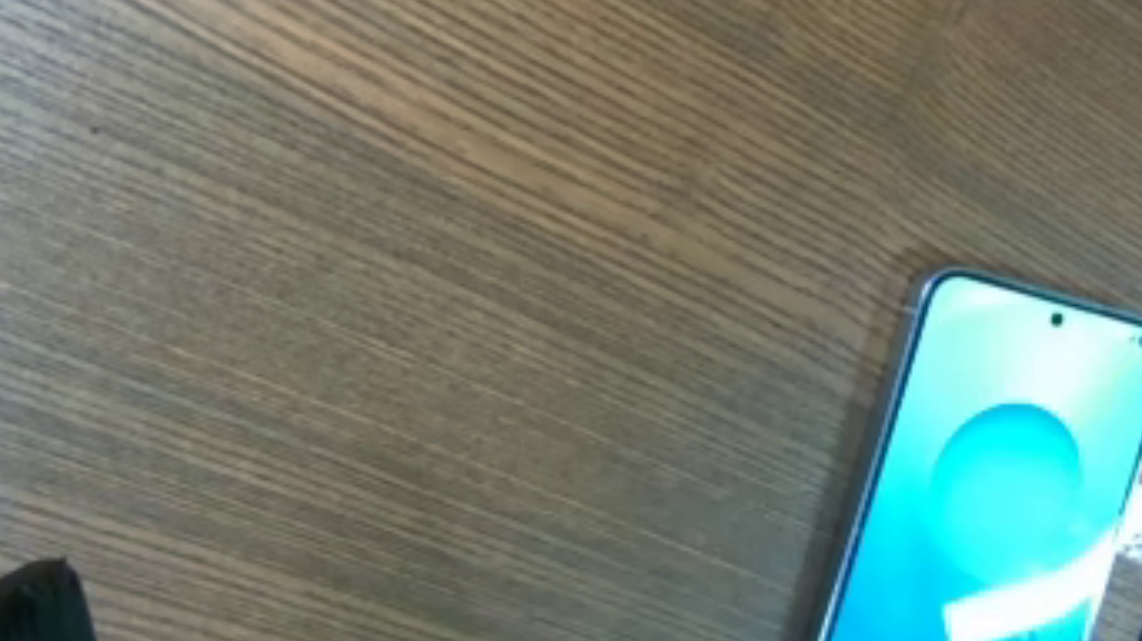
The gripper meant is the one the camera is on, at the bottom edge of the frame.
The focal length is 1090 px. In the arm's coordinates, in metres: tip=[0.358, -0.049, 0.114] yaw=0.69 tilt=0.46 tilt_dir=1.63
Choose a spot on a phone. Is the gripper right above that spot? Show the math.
Phone: pixel (976, 565)
Where the gripper would land: (448, 347)
Error right in the picture ≈ 0.120 m
Error up in the picture ≈ -0.055 m
Picture right, in the arm's axes = (cos(yaw), sin(yaw)) = (cos(0.69), sin(0.69)) = (0.771, 0.637)
Picture up, in the arm's axes = (-sin(yaw), cos(yaw)) = (-0.637, 0.771)
Move = error right × picture right + error up × picture up = 0.120 × (0.771, 0.637) + (-0.055) × (-0.637, 0.771) = (0.128, 0.034) m
Goal = tip + move = (0.358, -0.049) + (0.128, 0.034) = (0.486, -0.015) m
Distance to move = √(0.128² + 0.034²) = 0.132 m
Lined up (within 0.02 m)? 0.132 ≥ 0.02, so no
